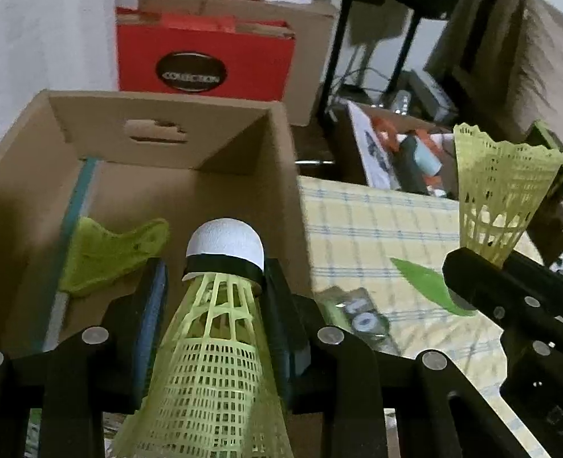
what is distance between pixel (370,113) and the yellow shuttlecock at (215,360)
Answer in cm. 78.0 centimetres
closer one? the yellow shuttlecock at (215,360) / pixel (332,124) The yellow shuttlecock at (215,360)
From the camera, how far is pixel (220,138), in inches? 12.6 inches
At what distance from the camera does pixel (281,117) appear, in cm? 28.8 centimetres
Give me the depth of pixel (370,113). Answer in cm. 77.1 centimetres
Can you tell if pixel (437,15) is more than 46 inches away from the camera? No
